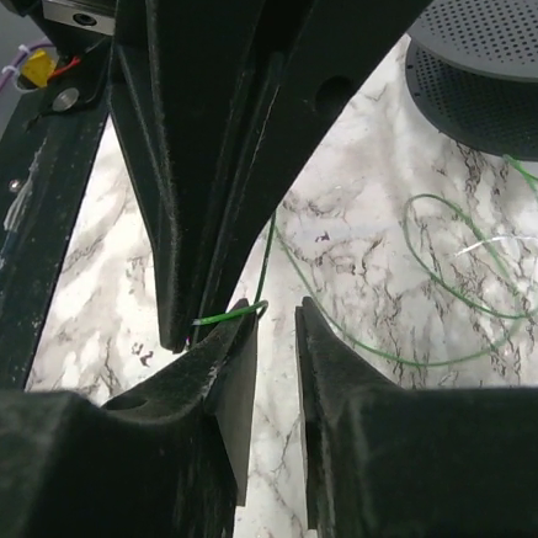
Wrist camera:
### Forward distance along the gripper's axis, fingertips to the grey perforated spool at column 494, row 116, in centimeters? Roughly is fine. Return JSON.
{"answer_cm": 18}

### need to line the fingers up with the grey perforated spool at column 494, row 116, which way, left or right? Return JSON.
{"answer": "right"}

